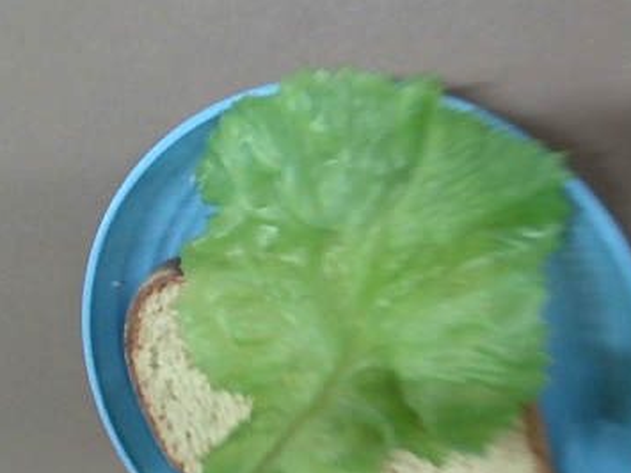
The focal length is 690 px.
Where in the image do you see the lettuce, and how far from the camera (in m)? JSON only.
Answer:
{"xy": [368, 271], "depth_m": 0.195}

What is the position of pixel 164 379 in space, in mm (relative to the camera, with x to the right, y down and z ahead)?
(-50, 48, 236)

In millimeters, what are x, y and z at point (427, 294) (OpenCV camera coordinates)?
(32, 16, 191)

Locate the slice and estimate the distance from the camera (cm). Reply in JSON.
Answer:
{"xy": [185, 397], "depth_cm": 23.3}

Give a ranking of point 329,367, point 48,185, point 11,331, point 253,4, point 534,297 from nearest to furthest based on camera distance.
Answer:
point 534,297 < point 329,367 < point 253,4 < point 48,185 < point 11,331

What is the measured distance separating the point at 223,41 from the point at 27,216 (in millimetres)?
105

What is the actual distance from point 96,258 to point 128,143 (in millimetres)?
43

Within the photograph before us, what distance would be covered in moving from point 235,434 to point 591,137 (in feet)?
0.46

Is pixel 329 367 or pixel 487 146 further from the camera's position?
pixel 329 367

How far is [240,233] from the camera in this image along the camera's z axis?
204 mm

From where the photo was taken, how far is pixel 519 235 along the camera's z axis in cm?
18.8

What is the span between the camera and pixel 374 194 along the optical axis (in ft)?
0.61

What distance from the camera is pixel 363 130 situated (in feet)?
0.61

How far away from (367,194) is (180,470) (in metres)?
0.13

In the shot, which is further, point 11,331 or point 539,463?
point 11,331

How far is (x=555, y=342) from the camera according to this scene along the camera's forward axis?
20.8cm

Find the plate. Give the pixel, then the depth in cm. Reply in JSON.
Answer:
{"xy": [607, 413], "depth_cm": 20.3}

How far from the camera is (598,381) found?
204 millimetres

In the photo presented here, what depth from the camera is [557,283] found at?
0.20 meters

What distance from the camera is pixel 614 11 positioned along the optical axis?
7.46 inches
